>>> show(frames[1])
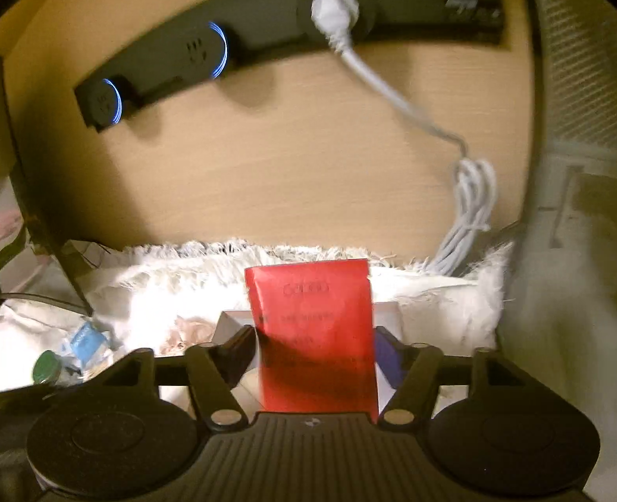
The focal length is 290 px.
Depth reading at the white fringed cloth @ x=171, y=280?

14.3 inches

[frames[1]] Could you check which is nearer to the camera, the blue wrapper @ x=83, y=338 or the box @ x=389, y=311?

The box

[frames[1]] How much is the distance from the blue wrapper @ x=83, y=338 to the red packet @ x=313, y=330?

17.3 inches

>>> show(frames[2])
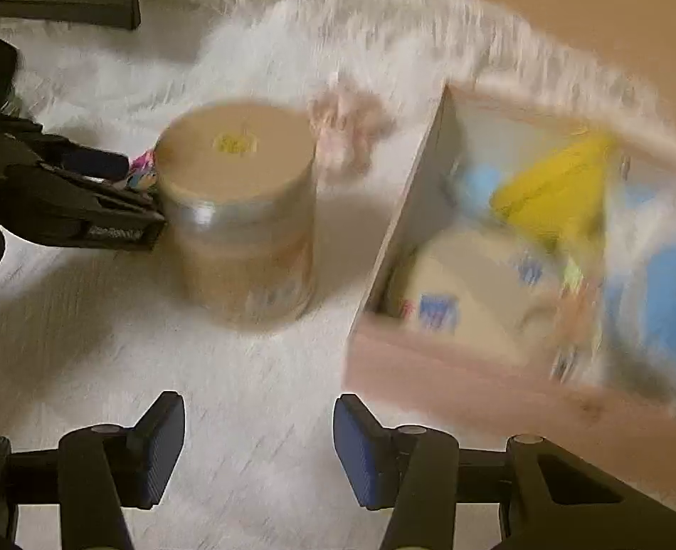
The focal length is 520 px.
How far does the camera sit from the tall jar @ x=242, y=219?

8.7 inches

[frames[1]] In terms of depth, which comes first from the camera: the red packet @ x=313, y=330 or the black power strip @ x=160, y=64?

The red packet

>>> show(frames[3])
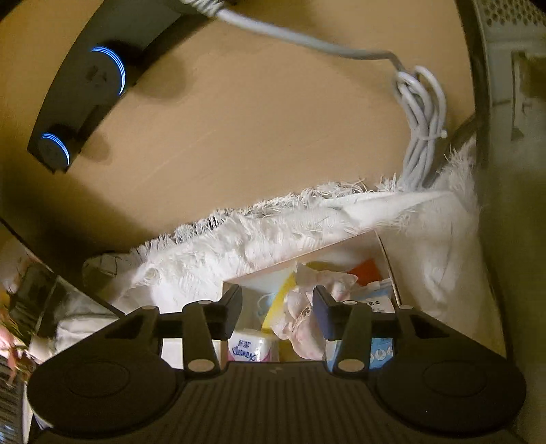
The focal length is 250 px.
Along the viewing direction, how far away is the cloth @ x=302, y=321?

8.2 inches

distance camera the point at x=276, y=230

12.4 inches

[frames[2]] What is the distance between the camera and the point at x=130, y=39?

16.0 inches

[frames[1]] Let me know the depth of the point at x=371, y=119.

9.7 inches

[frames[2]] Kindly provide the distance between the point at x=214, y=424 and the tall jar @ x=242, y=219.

4.2 inches

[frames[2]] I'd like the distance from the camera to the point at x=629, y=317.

9.4 inches

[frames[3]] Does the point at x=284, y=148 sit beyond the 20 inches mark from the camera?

No

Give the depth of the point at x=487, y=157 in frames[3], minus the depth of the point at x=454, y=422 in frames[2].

-3.9 inches

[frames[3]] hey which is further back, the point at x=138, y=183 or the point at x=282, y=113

The point at x=138, y=183

